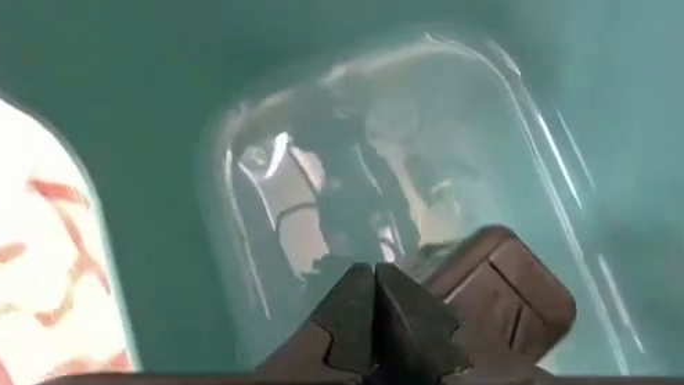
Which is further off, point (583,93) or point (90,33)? point (583,93)
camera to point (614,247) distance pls 18.4 cm
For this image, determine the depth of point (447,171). 19.8 cm
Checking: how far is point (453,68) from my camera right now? 20.8 cm
